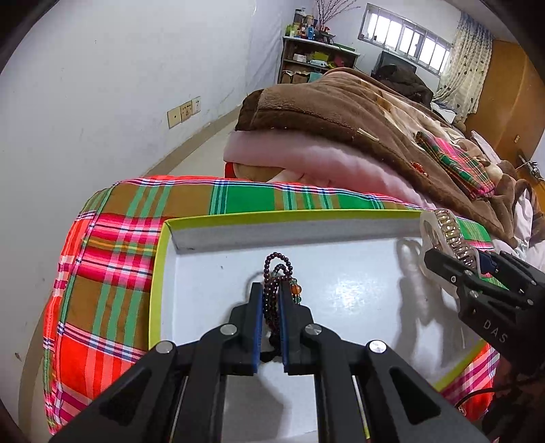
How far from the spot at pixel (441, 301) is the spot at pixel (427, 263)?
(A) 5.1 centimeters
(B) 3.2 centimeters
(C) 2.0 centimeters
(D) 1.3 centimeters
A
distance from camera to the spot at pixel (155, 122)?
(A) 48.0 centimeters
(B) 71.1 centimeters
B
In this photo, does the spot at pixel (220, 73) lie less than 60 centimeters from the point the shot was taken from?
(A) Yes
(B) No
B
